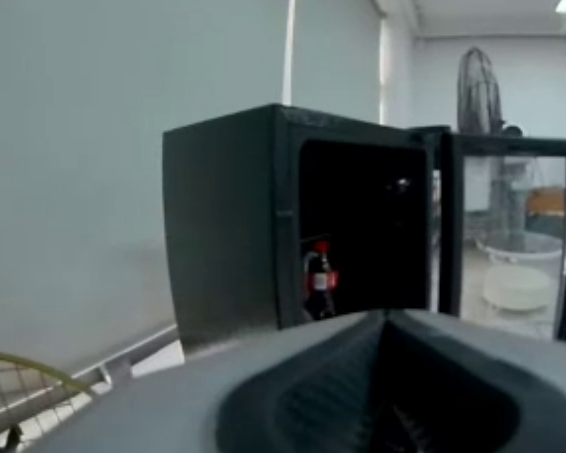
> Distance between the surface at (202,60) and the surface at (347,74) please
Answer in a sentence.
As the crow flies, the surface at (202,60) to the surface at (347,74) is 1.300 metres.
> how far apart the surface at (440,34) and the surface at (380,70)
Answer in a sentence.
The distance separating the surface at (440,34) and the surface at (380,70) is roughly 1.268 metres.
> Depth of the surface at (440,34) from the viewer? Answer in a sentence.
The distance between the camera and the surface at (440,34) comes out to 2.772 metres.
